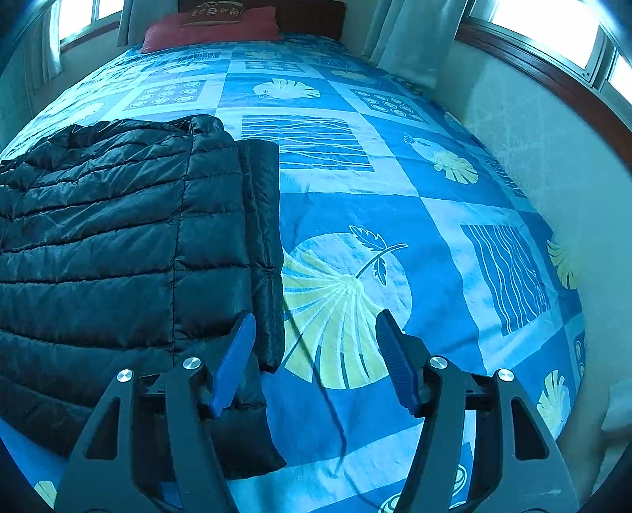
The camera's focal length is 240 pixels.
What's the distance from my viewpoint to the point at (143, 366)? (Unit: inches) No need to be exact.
4
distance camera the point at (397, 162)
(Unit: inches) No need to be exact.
12
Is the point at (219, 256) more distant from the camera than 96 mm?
Yes.
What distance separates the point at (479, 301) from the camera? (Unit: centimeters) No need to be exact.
21
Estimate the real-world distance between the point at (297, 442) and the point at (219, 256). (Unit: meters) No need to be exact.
0.12
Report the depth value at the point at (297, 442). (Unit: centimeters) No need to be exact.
12
